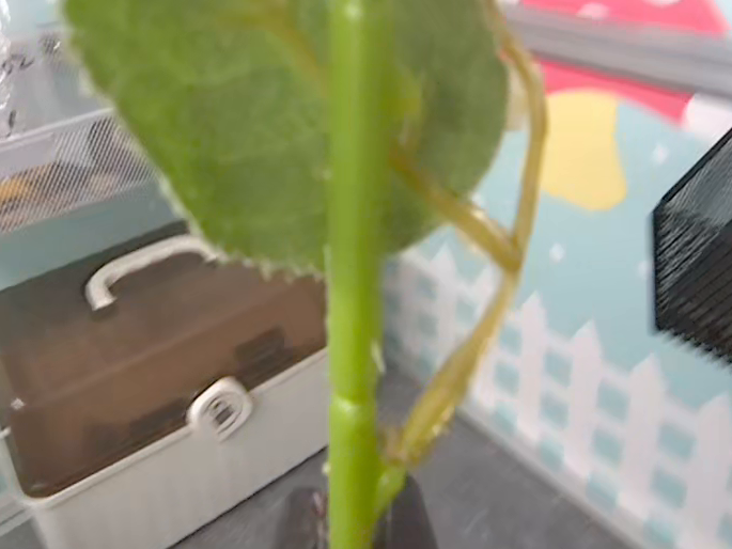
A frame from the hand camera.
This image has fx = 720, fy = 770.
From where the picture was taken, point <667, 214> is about 36 centimeters away.
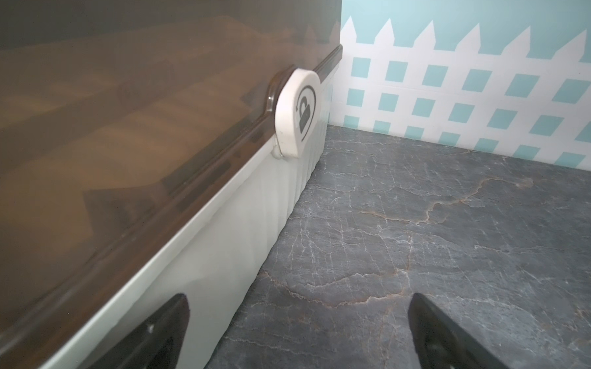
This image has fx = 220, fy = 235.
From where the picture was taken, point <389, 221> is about 26 centimeters away.
